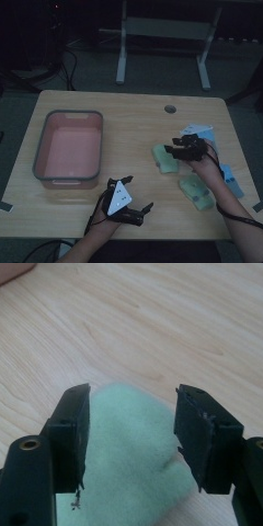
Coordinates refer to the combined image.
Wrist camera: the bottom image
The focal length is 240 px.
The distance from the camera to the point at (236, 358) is 23.2 centimeters.
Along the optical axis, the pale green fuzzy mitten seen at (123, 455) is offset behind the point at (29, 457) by 9.8 centimeters.
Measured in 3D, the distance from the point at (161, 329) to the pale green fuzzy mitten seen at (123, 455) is 13.9 centimeters.
